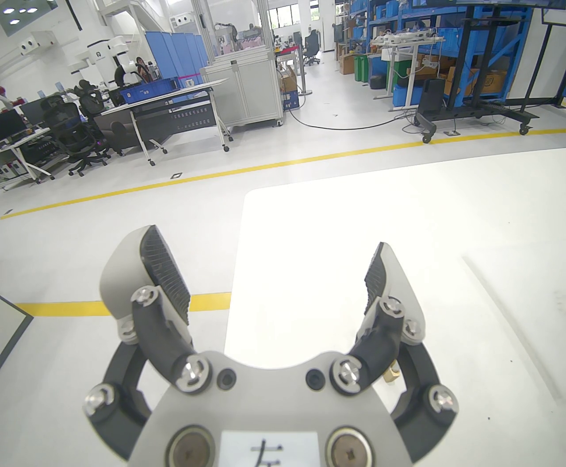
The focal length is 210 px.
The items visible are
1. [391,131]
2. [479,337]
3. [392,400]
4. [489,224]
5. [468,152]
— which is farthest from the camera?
[391,131]

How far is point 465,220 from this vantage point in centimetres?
35.0

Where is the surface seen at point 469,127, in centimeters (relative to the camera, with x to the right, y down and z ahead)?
(195.3, -107.2, 199.0)

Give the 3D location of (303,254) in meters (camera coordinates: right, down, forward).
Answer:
(0.048, 0.035, 0.360)

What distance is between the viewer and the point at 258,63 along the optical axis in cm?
259.3

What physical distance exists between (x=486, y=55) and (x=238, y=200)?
267.3cm

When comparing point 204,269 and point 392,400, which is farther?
point 204,269

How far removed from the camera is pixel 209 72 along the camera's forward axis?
2.656m

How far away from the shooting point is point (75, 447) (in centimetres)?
75.3

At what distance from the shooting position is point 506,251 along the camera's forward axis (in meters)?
0.296

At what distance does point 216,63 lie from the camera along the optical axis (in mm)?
2598

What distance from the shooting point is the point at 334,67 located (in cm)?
569.1

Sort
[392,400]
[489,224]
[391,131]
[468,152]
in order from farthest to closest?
[391,131]
[468,152]
[489,224]
[392,400]

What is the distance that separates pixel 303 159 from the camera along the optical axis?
2.115 metres

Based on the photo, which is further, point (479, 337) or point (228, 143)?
point (228, 143)

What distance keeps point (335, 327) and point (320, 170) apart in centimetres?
182.6

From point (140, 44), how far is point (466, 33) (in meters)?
7.064

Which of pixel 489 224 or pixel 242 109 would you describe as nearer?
pixel 489 224

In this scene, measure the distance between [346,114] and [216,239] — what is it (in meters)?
2.582

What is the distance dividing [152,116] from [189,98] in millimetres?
535

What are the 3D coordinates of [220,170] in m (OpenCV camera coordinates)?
(-0.589, -0.692, 2.279)

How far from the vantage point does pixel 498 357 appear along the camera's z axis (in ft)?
0.702

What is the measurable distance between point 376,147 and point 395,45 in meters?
1.363
